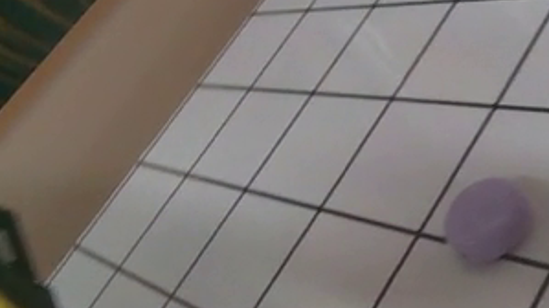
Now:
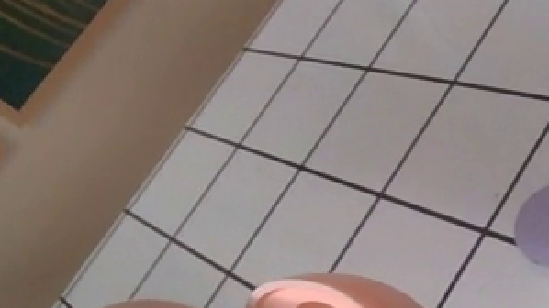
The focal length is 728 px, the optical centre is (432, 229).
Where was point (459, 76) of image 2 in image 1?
[398, 92]
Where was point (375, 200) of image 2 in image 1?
[315, 214]
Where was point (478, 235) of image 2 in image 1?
[412, 238]
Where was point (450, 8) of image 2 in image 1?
[391, 31]
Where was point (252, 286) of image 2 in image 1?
[193, 307]
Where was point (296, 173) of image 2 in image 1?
[240, 195]
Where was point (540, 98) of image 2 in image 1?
[474, 105]
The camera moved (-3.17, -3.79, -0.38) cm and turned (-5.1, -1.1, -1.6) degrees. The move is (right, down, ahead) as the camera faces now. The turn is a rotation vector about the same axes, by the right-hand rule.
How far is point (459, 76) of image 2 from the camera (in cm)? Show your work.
Match in image 1: (398, 92)
Lens distortion: small
Corrected for the turn = (398, 92) rotated by (5.1, 1.1, 1.6) degrees = (416, 23)
Parallax in y = 23 − 76 = -53 px
Pixels from centre = 23 − 229 = -206 px
Depth = (focal length × move down − pixels from centre × move ahead) / parallax = (728 × (-3.79) − (-206) × (-0.38)) / (-53) = (-2759.12 − 78.28) / (-53) = -2837.4 / (-53) = 53.5 cm
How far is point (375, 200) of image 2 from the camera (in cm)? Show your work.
Match in image 1: (315, 214)
Lens distortion: small
Corrected for the turn = (315, 214) rotated by (5.1, 1.1, 1.6) degrees = (330, 146)
Parallax in y = 146 − 200 = -54 px
Pixels from centre = 146 − 229 = -83 px
Depth = (focal length × move down − pixels from centre × move ahead) / parallax = (728 × (-3.79) − (-83) × (-0.38)) / (-54) = (-2759.12 − 31.54) / (-54) = -2790.66 / (-54) = 51.7 cm
